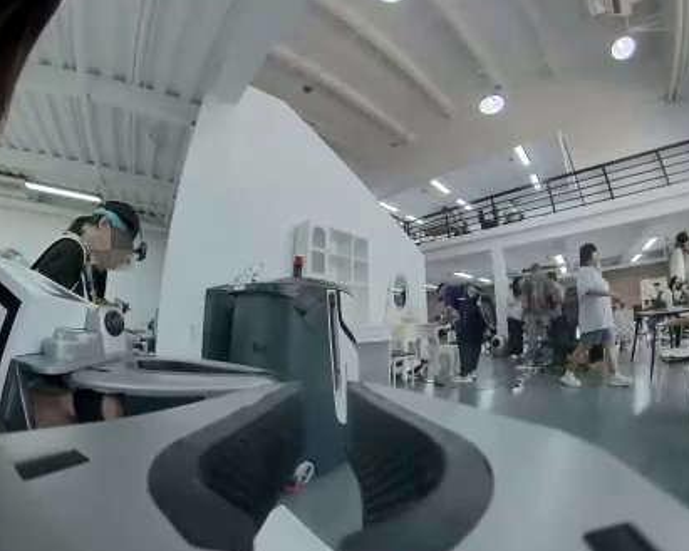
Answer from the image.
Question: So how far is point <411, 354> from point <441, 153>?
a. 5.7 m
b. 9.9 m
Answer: a

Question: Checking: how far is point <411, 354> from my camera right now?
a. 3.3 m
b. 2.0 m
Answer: a

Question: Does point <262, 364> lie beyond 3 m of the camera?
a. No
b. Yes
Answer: a

